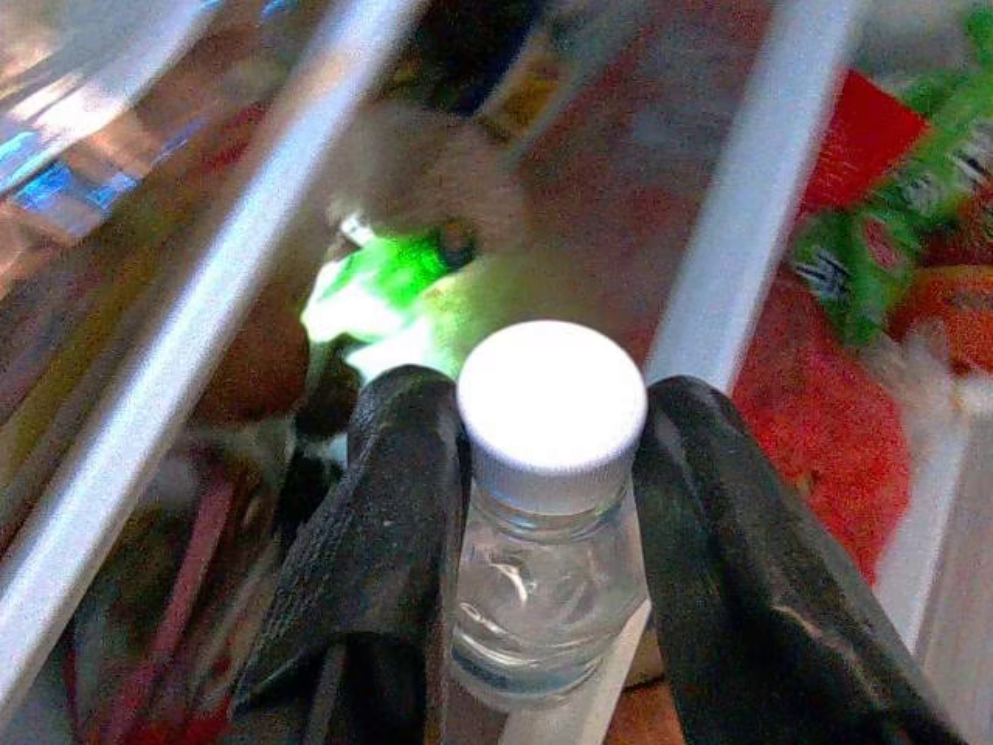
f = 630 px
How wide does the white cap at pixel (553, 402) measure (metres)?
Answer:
0.026
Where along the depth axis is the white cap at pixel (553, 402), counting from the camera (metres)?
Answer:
0.091
